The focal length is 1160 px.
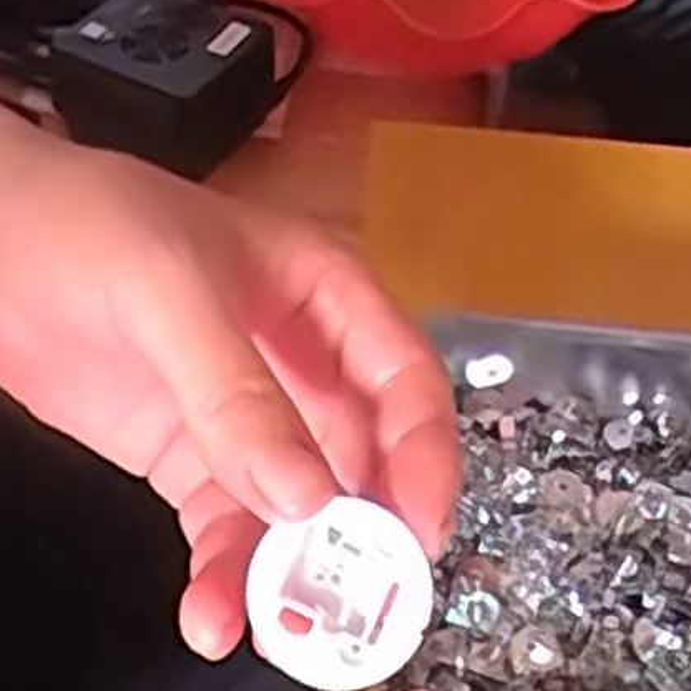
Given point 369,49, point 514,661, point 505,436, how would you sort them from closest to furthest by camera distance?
point 514,661, point 505,436, point 369,49

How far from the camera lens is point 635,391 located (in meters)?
0.351

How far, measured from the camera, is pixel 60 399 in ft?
0.874

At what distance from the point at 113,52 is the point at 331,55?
5.40 inches

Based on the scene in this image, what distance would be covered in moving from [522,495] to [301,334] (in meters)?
0.106

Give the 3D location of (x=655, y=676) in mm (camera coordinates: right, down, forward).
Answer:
(79, 84, 302)

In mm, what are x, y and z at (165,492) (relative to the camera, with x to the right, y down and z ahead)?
(-43, 35, 278)

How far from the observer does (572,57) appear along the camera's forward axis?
0.940 m

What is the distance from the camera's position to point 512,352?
1.162ft

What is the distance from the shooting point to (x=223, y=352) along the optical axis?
0.225 meters

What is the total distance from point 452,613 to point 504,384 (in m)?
0.072

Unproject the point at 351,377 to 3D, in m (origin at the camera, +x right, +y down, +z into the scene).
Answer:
(0.001, 0.007, 0.250)

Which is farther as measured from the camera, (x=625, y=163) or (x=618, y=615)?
(x=625, y=163)

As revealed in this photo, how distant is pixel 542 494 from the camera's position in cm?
33.2

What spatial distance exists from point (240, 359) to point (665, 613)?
15.3cm

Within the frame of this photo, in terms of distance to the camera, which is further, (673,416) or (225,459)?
(673,416)

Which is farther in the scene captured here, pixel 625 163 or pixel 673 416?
pixel 625 163

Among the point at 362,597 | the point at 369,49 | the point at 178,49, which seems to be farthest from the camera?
the point at 369,49

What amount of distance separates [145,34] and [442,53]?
0.455ft

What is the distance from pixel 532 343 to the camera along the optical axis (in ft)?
1.153

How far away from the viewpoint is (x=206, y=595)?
233mm

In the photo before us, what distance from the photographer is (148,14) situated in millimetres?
538

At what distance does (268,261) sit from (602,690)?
142 mm
